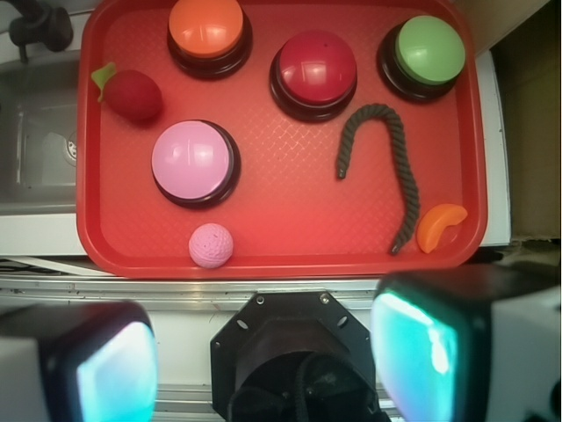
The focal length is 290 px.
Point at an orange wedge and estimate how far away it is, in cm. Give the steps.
Position in the image: (439, 225)
Endpoints: (417, 244), (456, 205)
Apparent size = sqrt((456 - 417)^2 + (244 - 205)^2) = 55 px
Actual size: about 5.8 cm
Depth = focal length * actual size / apparent size = 290 * 5.8 / 55 = 30.6 cm
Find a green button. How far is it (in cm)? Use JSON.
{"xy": [429, 49], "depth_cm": 26.7}
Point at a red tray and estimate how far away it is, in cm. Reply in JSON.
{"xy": [264, 255], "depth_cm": 29.3}
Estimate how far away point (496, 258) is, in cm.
31.3
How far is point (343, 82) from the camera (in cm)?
26.3
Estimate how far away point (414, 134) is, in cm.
30.0
